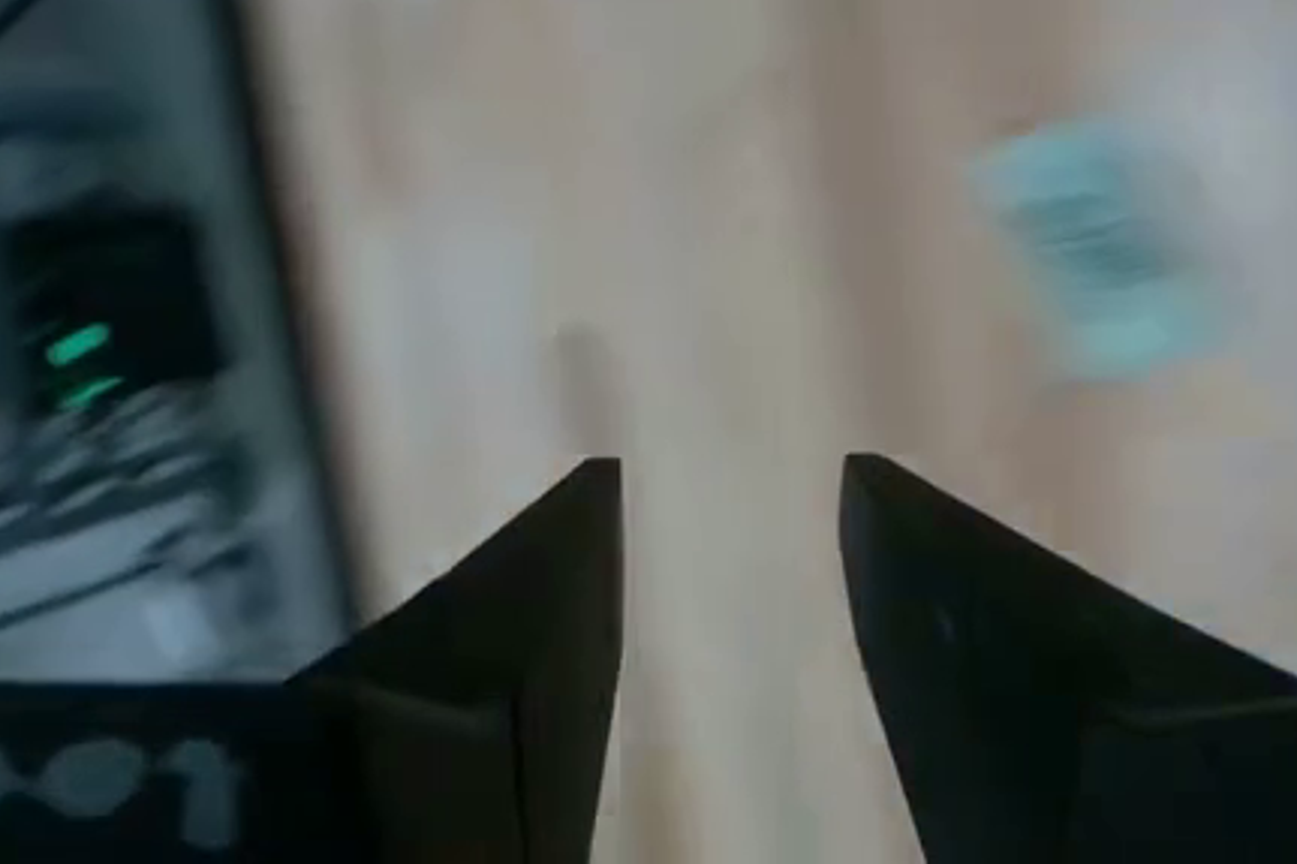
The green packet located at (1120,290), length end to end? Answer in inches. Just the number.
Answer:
2.3
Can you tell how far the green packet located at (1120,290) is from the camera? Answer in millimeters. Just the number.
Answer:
220
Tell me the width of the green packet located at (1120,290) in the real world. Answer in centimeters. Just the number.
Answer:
3.0
